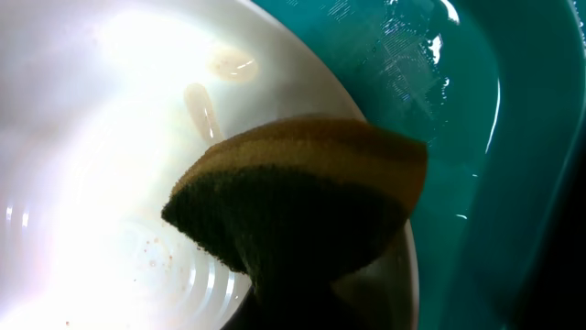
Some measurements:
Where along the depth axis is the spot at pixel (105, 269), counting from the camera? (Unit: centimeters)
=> The camera is 11.1 centimeters from the spot at pixel (105, 269).
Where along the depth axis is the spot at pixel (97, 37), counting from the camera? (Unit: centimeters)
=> The camera is 9.4 centimeters from the spot at pixel (97, 37).
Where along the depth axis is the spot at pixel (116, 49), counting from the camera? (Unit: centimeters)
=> The camera is 9.5 centimeters from the spot at pixel (116, 49).
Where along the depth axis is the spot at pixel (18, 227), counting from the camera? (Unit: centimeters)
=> The camera is 11.2 centimeters from the spot at pixel (18, 227).
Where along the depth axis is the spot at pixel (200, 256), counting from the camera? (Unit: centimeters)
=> The camera is 10.2 centimeters from the spot at pixel (200, 256).
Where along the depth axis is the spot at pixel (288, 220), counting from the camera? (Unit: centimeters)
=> The camera is 7.0 centimeters from the spot at pixel (288, 220).
